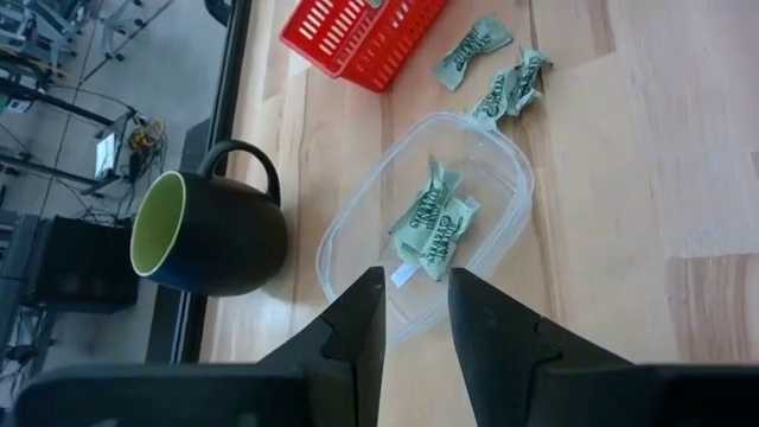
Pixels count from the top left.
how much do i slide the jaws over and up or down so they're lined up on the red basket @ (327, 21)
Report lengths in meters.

0.064 m left and 0.106 m up in the gripper's frame.

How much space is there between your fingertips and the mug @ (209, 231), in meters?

Roughly 0.224 m.

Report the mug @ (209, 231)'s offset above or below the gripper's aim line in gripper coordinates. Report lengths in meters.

For the arm to point straight at the mug @ (209, 231), its up/down shift in gripper coordinates is 0.052 m down.

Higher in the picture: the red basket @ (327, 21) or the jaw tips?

In the picture, the red basket @ (327, 21) appears higher than the jaw tips.

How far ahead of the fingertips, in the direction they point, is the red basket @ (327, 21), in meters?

0.310 m along the approach axis.

